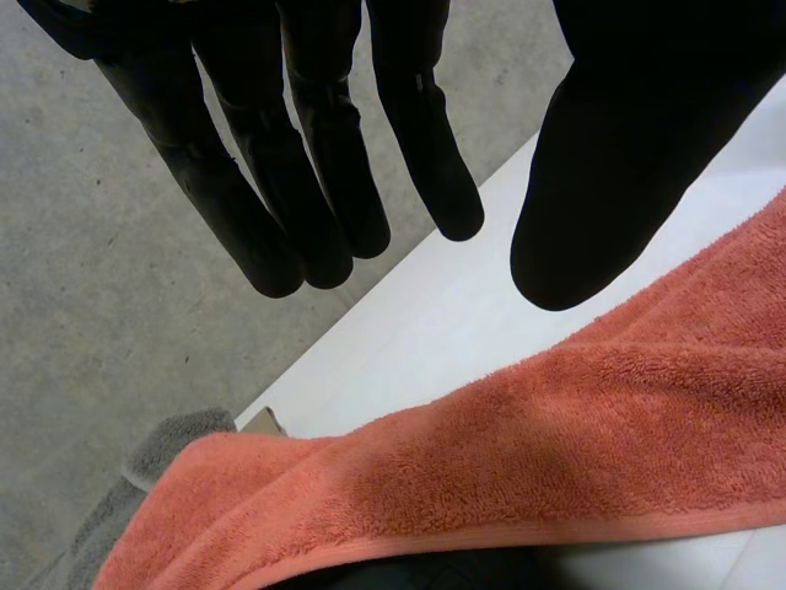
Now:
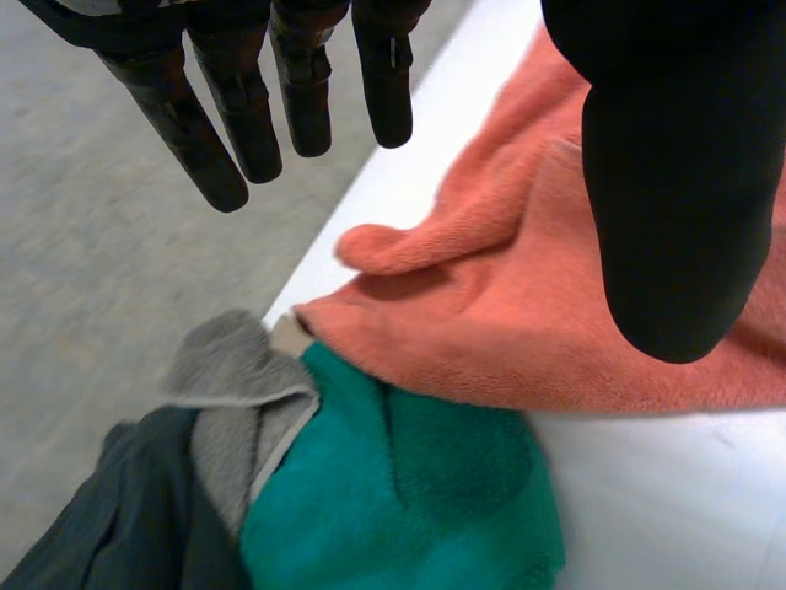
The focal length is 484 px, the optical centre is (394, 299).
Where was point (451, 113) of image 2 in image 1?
[474, 246]
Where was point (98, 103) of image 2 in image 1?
[163, 183]
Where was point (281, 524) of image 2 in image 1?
out of view
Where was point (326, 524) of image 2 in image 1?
out of view
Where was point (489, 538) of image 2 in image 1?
out of view
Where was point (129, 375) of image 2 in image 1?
[124, 423]
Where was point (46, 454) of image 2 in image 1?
[28, 480]
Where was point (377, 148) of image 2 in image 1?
[406, 257]
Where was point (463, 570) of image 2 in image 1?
out of view
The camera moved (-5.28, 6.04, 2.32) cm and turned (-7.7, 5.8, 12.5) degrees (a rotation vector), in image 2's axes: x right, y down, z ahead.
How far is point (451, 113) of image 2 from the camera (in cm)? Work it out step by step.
Same point in image 1: (474, 246)
Lens distortion: small
With the camera's turn undone = (474, 246) rotated by (7.7, -5.8, -12.5) degrees = (405, 169)
Disparity in y = 169 - 113 = 56 px
Pixels from centre = 169 - 299 = -130 px
Depth = (focal length · move down - pixels from centre · move ahead) / disparity = (484 · 6.04 - (-130) · 2.32) / 56 = (2923.36 - (-301.6)) / 56 = 3224.96 / 56 = 57.6 cm
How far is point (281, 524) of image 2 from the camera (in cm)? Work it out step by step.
Same point in image 1: out of view, so can't triangulate
Depth ≈ 24.2 cm
